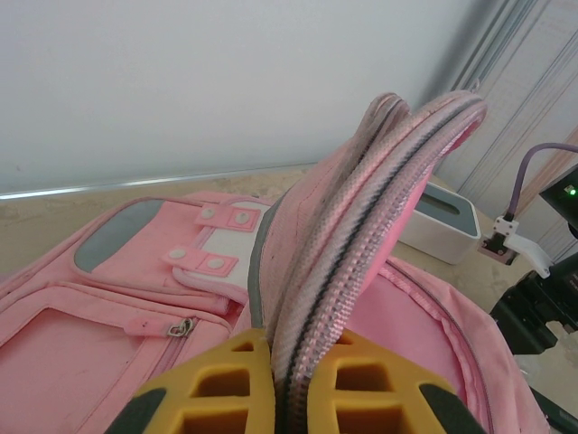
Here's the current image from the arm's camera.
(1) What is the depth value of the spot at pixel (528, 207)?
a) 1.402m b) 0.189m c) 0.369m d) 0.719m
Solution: d) 0.719m
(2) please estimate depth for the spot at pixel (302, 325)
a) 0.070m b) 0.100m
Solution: a) 0.070m
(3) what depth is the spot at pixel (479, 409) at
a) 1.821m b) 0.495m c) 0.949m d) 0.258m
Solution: d) 0.258m
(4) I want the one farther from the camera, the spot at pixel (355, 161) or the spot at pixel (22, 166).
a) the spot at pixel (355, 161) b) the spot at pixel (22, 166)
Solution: b) the spot at pixel (22, 166)
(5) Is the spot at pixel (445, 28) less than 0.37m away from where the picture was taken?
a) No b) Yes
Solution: a) No
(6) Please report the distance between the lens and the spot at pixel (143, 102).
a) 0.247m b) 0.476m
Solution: b) 0.476m
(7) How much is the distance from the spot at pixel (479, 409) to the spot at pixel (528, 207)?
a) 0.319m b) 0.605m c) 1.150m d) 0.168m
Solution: b) 0.605m
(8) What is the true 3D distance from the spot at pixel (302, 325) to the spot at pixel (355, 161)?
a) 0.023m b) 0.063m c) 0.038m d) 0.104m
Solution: c) 0.038m
